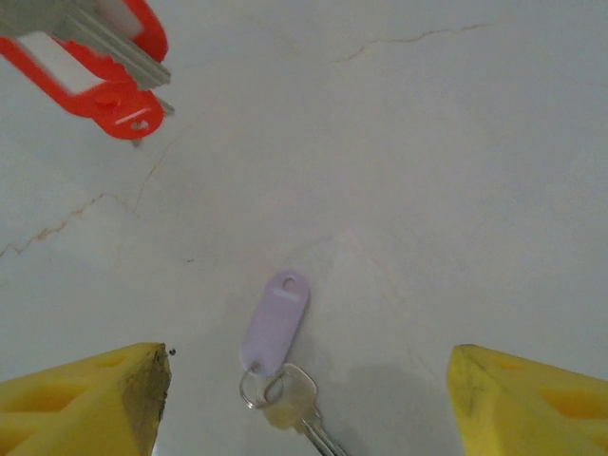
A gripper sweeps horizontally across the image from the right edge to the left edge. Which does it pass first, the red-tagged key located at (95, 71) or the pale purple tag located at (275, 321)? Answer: the pale purple tag
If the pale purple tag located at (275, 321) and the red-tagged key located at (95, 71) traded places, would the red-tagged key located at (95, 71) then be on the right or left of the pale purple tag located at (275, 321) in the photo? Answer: right
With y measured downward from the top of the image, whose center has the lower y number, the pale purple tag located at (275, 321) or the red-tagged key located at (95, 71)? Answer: the red-tagged key
